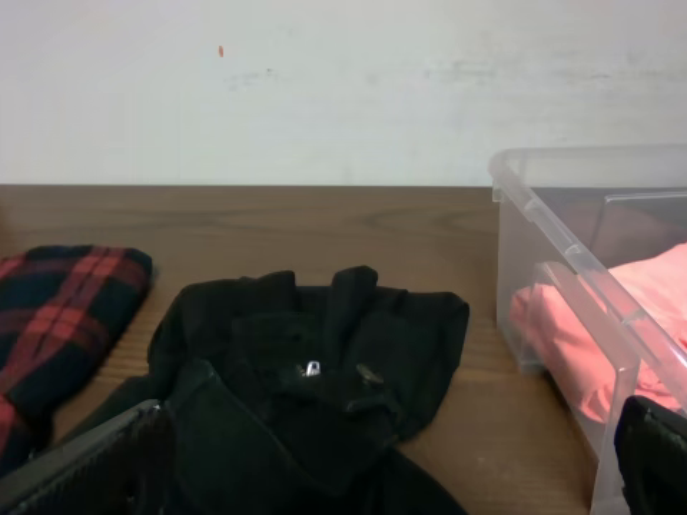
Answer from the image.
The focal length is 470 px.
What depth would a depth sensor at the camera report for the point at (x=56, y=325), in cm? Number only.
33
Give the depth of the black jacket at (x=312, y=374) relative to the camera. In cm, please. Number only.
25
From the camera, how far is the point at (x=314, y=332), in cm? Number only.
27
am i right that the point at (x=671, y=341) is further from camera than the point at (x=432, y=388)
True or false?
false
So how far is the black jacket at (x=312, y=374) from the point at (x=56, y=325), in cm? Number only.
20
